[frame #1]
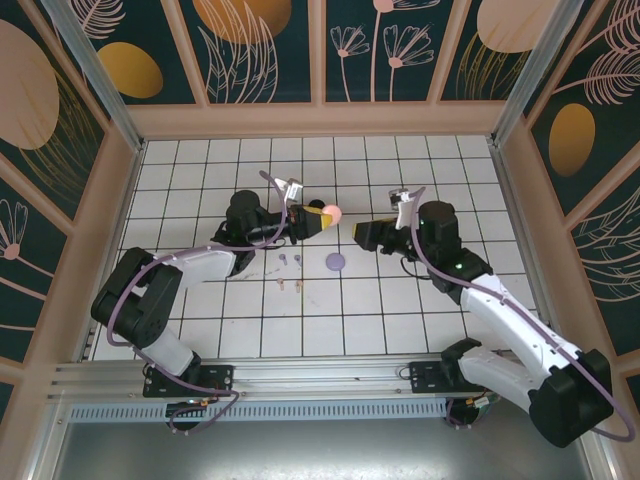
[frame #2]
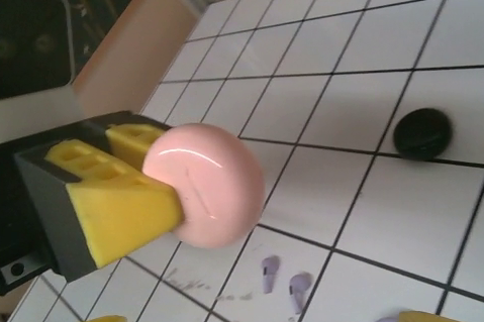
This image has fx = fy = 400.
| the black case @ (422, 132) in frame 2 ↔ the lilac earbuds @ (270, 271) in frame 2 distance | 182 millimetres. |
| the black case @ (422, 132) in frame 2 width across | 48 millimetres. |
